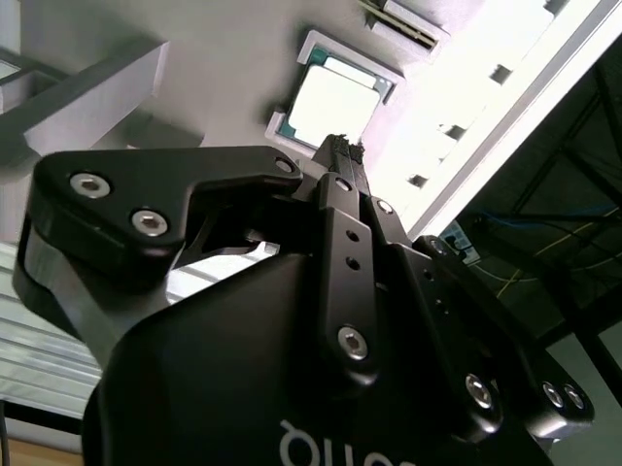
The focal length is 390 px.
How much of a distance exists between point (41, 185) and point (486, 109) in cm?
23.4

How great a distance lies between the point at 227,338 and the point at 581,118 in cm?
126.7

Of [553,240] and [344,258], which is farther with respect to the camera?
[553,240]

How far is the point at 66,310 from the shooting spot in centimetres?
7.7

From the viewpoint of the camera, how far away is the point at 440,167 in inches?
10.12

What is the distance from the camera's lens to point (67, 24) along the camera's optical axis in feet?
0.68

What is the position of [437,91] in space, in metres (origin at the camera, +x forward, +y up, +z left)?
(0.226, 0.083, -0.076)

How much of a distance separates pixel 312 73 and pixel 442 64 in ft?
0.25

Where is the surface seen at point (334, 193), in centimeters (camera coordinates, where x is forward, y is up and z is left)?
(11.9, 1.2, -0.8)

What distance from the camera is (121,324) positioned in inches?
2.66

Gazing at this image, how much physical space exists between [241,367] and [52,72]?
0.24m

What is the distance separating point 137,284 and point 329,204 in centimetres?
5.7

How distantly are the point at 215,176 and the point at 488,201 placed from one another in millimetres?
1280

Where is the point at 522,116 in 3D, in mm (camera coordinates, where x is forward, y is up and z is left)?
(231, 70, -129)

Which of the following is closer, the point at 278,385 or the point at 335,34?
the point at 278,385

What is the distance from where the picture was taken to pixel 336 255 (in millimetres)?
89

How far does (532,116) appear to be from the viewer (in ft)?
0.76

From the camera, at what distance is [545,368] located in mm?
98

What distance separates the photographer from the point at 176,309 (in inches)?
2.67

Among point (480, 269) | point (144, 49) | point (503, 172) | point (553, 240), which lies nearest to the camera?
point (144, 49)

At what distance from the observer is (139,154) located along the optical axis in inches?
3.49

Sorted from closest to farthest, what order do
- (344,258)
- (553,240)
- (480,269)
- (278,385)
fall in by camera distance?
(278,385)
(344,258)
(553,240)
(480,269)

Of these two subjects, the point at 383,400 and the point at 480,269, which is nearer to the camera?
the point at 383,400
